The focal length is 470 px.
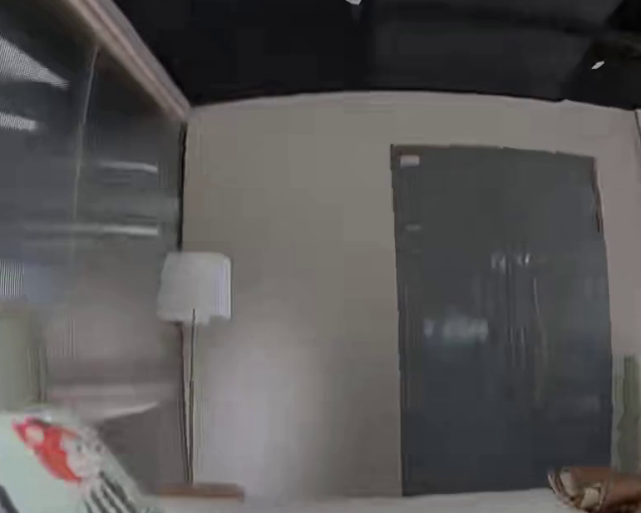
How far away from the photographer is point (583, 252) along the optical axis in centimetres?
287.1

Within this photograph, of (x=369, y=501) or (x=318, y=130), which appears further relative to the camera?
(x=318, y=130)

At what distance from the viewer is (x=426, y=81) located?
3130 mm

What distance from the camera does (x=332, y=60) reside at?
10.792 ft

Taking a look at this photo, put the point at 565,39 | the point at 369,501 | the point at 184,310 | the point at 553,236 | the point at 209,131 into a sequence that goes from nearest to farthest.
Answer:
the point at 369,501 < the point at 184,310 < the point at 565,39 < the point at 553,236 < the point at 209,131

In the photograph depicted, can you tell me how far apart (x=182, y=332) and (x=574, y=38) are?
3.011 m

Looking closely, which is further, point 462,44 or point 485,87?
point 485,87

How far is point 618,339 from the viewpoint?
272.2 cm

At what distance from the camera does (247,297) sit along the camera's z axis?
295.9 centimetres

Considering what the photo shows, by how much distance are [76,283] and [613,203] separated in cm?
326.0

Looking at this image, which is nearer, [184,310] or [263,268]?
[184,310]

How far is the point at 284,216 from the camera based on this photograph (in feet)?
10.071

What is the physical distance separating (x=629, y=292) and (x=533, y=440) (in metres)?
1.229

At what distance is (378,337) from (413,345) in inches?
8.72

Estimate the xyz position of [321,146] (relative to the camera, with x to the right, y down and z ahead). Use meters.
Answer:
(0.001, -0.739, 3.165)

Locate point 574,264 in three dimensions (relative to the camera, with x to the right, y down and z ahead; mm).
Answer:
(1650, -27, 2857)

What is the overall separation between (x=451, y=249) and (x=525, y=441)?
1.312 meters

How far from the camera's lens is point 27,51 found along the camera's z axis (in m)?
1.548

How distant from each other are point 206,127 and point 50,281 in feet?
6.322

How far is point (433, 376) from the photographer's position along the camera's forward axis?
9.089 ft

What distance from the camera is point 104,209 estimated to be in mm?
2147

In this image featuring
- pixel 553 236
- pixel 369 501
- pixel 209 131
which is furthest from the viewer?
pixel 209 131

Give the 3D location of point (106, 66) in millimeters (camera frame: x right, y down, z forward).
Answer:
(-1056, -1026, 2199)
